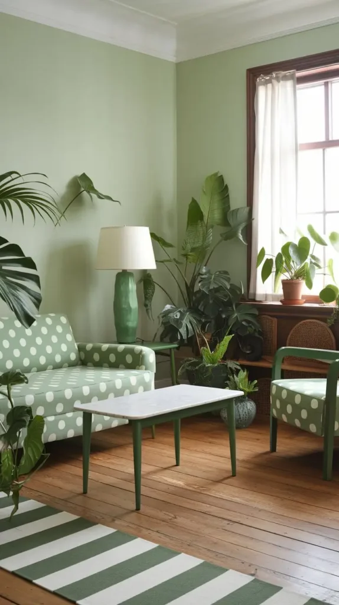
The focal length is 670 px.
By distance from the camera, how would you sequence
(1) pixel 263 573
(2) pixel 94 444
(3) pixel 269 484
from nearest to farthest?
(1) pixel 263 573
(3) pixel 269 484
(2) pixel 94 444

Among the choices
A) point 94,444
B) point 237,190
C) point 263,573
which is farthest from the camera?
point 237,190

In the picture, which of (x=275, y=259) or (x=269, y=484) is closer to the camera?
(x=269, y=484)

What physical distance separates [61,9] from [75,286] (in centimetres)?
195

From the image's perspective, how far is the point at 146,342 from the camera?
16.3ft

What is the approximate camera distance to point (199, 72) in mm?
5586

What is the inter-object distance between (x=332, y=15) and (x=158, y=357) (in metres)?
2.93

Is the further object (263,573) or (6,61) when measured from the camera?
(6,61)

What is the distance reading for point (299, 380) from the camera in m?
4.00

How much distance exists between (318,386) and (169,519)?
128 centimetres

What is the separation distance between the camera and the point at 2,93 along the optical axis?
14.4 feet

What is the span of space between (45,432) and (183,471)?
787mm

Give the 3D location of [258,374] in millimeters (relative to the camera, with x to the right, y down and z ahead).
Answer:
(695, 562, 5242)

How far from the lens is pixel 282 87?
198 inches

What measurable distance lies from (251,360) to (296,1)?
2600mm

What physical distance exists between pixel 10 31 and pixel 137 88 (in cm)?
125

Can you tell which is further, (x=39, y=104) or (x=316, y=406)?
(x=39, y=104)

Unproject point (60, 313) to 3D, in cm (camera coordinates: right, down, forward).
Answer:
(-76, 8, 471)

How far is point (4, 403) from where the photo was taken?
3465mm

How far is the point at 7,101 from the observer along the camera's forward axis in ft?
14.5

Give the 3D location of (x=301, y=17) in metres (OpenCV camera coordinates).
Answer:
(0.96, -2.06, 4.89)

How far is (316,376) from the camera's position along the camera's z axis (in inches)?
190

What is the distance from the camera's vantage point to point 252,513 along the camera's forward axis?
120 inches
